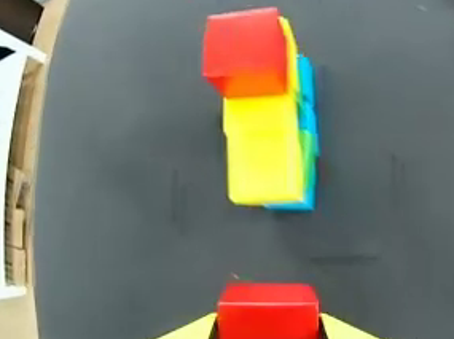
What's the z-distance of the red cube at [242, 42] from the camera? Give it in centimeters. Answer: 12.5
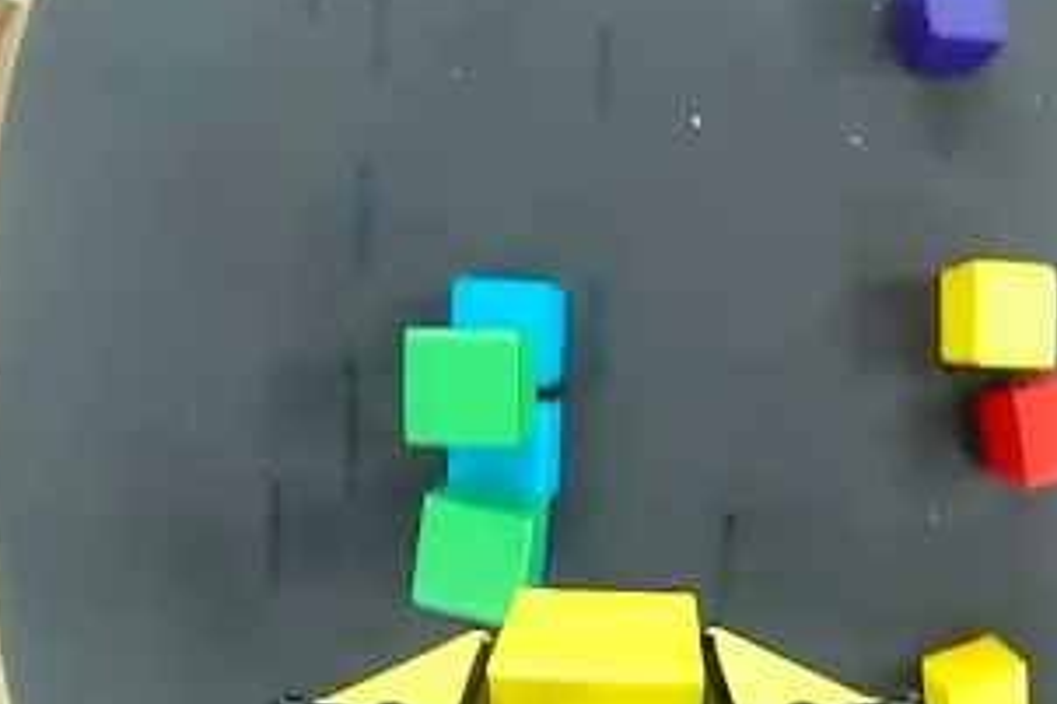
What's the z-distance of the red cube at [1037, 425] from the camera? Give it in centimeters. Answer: 20.0
